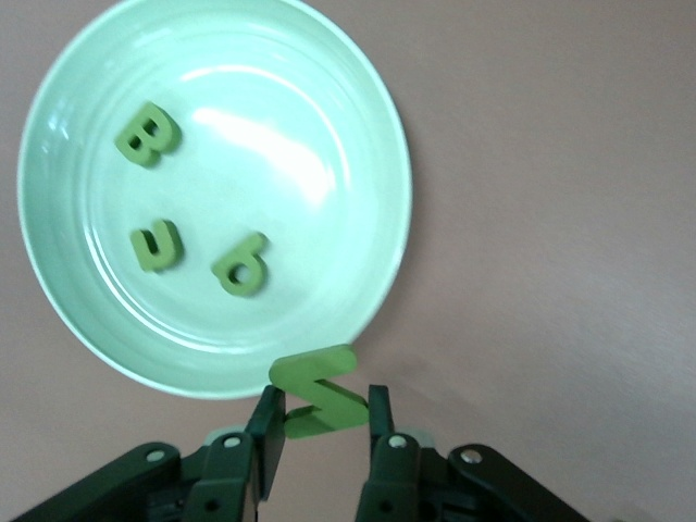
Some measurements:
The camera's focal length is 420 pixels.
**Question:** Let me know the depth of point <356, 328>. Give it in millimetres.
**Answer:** 194 millimetres

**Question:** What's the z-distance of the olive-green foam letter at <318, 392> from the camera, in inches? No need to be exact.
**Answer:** 6 inches

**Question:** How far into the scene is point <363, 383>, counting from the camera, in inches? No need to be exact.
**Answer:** 9 inches

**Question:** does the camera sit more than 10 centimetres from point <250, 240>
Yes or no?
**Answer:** yes

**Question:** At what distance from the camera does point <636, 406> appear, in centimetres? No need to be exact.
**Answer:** 21 centimetres

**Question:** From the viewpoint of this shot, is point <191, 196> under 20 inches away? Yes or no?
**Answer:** yes

